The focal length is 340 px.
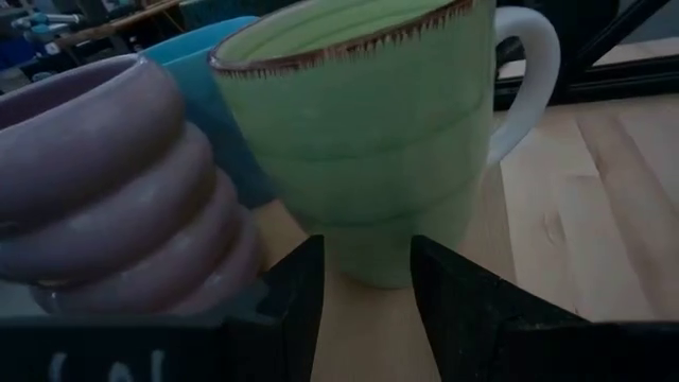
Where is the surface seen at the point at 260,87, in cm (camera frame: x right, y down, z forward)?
(-2.0, -2.6, 8.4)

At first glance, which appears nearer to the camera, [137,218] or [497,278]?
[497,278]

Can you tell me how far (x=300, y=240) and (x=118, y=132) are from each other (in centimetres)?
10.6

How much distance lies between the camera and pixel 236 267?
13.6cm

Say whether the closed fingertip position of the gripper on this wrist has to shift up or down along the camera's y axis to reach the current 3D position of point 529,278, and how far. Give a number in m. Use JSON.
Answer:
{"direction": "down", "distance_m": 0.053}

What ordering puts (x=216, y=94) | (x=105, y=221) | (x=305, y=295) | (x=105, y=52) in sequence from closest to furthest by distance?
(x=305, y=295) → (x=105, y=221) → (x=216, y=94) → (x=105, y=52)

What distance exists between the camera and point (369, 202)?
0.343ft

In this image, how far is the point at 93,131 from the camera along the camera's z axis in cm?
9.1

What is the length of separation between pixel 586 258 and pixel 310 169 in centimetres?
30.1

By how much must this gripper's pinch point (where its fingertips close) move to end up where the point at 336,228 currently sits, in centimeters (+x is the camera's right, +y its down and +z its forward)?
(-1.2, -0.8, 0.6)

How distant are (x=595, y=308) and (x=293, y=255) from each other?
27.7cm

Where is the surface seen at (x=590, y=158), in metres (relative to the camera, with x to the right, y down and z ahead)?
(0.285, -0.041, 0.390)

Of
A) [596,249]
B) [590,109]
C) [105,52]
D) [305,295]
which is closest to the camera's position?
[305,295]

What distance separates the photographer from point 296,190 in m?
0.108

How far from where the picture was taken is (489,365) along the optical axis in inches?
2.46

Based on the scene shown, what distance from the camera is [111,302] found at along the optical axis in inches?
4.45

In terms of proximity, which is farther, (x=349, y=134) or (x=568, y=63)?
(x=568, y=63)

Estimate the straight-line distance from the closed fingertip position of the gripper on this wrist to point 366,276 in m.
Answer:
0.032

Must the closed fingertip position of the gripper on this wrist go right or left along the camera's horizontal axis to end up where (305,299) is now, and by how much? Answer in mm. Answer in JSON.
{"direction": "left", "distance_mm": 18}

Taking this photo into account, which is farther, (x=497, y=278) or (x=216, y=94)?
(x=216, y=94)

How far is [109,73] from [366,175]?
0.118 meters

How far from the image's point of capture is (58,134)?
8.6cm

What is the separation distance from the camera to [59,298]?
11.3 centimetres

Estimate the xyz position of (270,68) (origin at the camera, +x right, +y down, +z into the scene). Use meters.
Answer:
(-0.017, -0.029, 0.079)

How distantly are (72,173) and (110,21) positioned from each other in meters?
4.220

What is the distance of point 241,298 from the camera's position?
66mm
